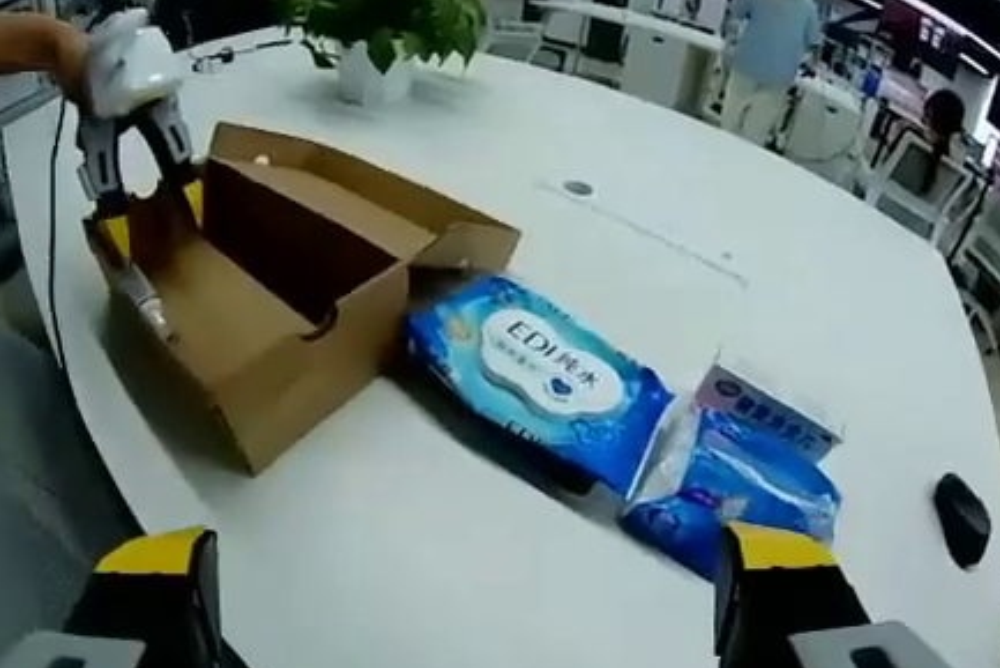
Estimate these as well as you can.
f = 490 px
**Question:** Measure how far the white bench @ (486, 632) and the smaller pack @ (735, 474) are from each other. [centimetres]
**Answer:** 17.2 centimetres

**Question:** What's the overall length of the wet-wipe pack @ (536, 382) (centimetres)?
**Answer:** 18.7 centimetres

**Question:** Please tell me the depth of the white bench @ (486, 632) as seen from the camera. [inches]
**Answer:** 9.1 inches

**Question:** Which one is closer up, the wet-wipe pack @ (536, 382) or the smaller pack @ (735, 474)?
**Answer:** the smaller pack

